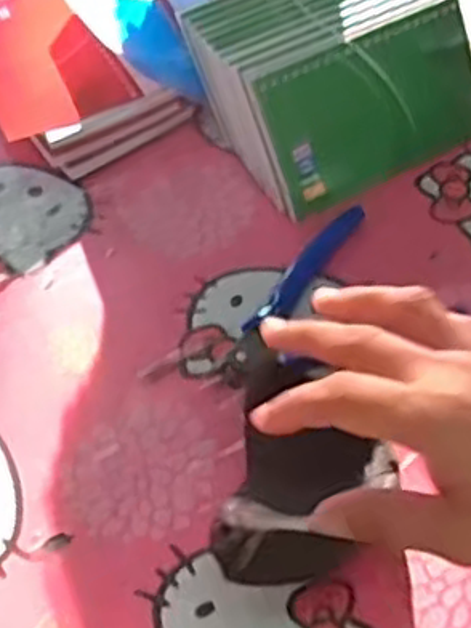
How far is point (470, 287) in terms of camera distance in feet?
1.537

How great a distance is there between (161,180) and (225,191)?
0.121ft

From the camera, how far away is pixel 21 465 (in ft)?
1.400

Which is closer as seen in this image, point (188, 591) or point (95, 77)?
point (188, 591)

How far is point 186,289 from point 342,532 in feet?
0.575

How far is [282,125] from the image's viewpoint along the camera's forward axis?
47.8 cm

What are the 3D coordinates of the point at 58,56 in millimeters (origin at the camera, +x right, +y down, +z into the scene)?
(-103, -151, 547)

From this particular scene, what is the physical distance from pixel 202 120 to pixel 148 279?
0.116m

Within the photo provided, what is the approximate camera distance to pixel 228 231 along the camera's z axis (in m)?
0.501

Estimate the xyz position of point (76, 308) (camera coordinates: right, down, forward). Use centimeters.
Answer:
(-7.9, -0.3, 47.5)

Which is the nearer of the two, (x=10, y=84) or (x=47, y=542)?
(x=47, y=542)

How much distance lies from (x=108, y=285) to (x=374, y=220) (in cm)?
14.4

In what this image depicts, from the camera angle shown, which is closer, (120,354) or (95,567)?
(95,567)

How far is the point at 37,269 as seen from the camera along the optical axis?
0.491m

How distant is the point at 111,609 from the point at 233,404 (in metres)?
0.104

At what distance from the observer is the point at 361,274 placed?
0.475 metres

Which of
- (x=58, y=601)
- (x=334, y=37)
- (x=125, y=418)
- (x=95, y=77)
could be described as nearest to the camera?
(x=58, y=601)

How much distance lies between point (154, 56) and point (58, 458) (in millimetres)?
250

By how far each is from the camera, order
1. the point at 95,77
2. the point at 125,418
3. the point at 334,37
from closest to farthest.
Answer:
the point at 125,418 < the point at 334,37 < the point at 95,77

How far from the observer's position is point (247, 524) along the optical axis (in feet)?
1.167

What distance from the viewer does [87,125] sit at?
51.9cm

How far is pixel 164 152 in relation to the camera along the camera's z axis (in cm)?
53.4

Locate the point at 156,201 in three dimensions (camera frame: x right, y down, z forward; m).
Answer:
(-0.043, -0.062, 0.515)
